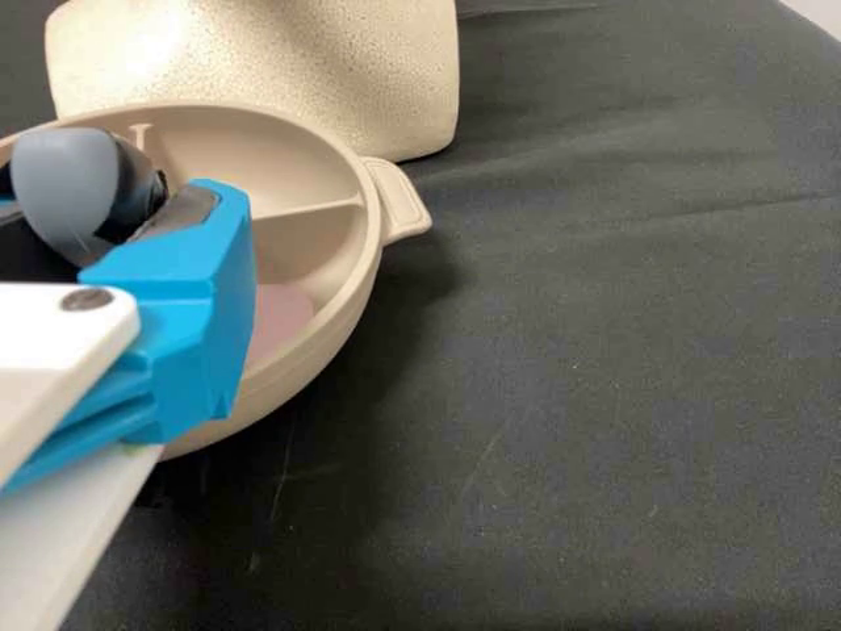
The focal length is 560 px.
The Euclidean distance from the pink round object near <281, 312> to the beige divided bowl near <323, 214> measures 4 centimeters.
